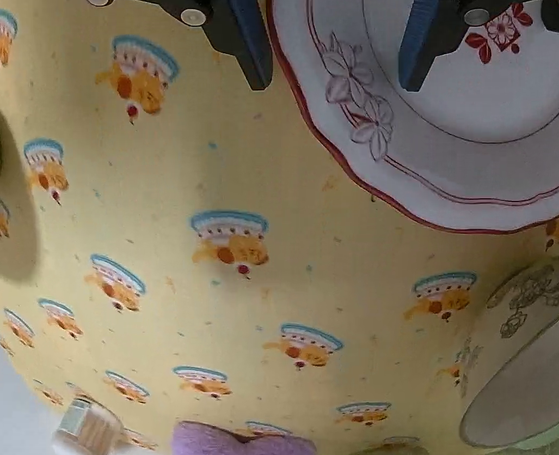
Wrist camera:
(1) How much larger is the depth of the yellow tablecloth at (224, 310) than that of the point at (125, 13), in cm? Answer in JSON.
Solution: {"value_cm": 6.3}
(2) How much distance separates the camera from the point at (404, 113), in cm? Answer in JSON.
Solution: {"value_cm": 11.1}
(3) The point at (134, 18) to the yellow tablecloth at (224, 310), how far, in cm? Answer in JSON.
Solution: {"value_cm": 15.1}
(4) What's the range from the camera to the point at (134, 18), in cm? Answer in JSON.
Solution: {"value_cm": 11.7}
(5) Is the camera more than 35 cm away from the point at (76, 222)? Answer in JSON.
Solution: {"value": false}
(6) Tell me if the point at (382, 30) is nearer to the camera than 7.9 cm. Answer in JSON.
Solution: {"value": false}
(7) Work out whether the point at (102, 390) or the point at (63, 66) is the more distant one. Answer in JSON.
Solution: {"value": "point at (102, 390)"}
